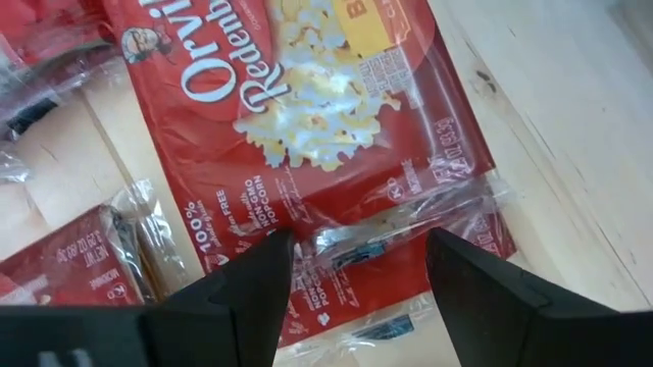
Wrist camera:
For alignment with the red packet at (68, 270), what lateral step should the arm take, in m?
Left by 0.111 meters.
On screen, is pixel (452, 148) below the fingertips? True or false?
False.
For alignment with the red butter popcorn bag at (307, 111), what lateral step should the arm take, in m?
Left by 0.017 meters.
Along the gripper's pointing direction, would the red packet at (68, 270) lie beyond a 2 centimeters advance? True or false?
False.
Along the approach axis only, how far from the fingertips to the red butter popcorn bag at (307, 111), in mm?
Approx. 5 millimeters.
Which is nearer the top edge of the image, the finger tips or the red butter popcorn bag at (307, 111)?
The red butter popcorn bag at (307, 111).
